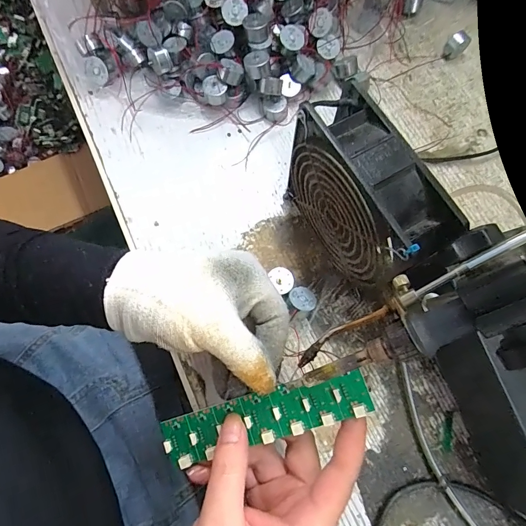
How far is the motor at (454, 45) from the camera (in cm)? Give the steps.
Edges: (466, 32), (443, 59)
Real size ≈ 3.7 cm
Size in pixels = sqrt((466 - 443)^2 + (59 - 32)^2) = 35 px
Focal length ≈ 350 px
Depth = focal length * real size / size in pixels = 350 * 3.7 / 35 = 37.0 cm
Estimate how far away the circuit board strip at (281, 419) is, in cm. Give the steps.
Edges: (164, 447), (368, 387)
Real size ≈ 13.4 cm
Size in pixels = sqrt((368 - 164)^2 + (447 - 387)^2) = 213 px
Depth = focal length * real size / size in pixels = 350 * 13.4 / 213 = 22.0 cm
